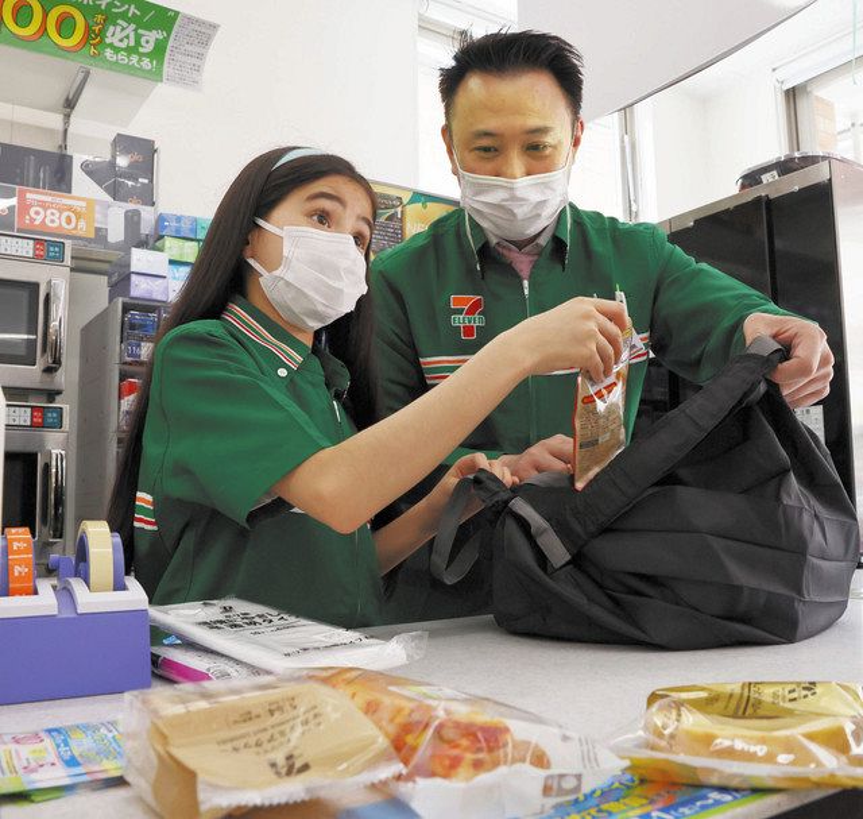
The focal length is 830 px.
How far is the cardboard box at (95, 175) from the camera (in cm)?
317.6
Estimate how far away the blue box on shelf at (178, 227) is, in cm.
312.5
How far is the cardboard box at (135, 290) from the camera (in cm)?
299.8
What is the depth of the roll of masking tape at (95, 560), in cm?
70.1
